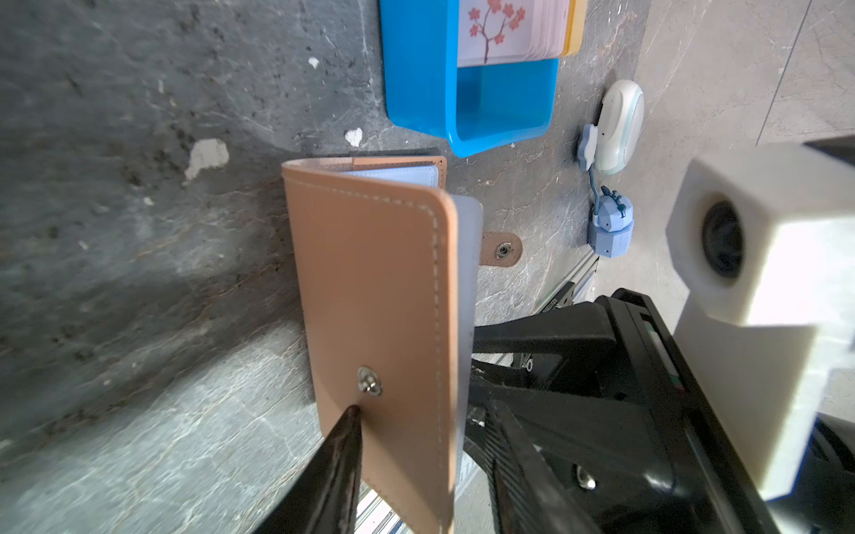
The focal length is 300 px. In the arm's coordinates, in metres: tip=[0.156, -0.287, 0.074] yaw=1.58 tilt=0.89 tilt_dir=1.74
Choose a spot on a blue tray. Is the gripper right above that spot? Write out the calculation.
Blue tray: pixel (417, 69)
Where the gripper would land: (320, 347)
Offset right in the picture ≈ 0.033 m
Offset up in the picture ≈ 0.101 m
Picture right, in the arm's axes = (cos(yaw), sin(yaw)) = (cos(1.58), sin(1.58)) = (-0.009, 1.000)
Picture up, in the arm's axes = (-sin(yaw), cos(yaw)) = (-1.000, -0.009)
Move = offset right × picture right + offset up × picture up = 0.033 × (-0.009, 1.000) + 0.101 × (-1.000, -0.009) = (-0.101, 0.032) m
Target = tip + move = (0.156, -0.287) + (-0.101, 0.032) = (0.055, -0.255) m
Distance to move = √((-0.101)² + 0.032²) = 0.106 m
Lined up (within 0.02 m)? 0.106 ≥ 0.02, so no
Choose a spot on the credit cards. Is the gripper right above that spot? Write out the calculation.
Credit cards: pixel (504, 28)
Where the gripper would land: (320, 347)
Offset right in the picture ≈ 0.054 m
Offset up in the picture ≈ 0.114 m
Picture right, in the arm's axes = (cos(yaw), sin(yaw)) = (cos(1.58), sin(1.58)) = (-0.009, 1.000)
Picture up, in the arm's axes = (-sin(yaw), cos(yaw)) = (-1.000, -0.009)
Move = offset right × picture right + offset up × picture up = 0.054 × (-0.009, 1.000) + 0.114 × (-1.000, -0.009) = (-0.114, 0.053) m
Target = tip + move = (0.156, -0.287) + (-0.114, 0.053) = (0.042, -0.234) m
Distance to move = √((-0.114)² + 0.053²) = 0.126 m
Lined up (within 0.02 m)? 0.126 ≥ 0.02, so no
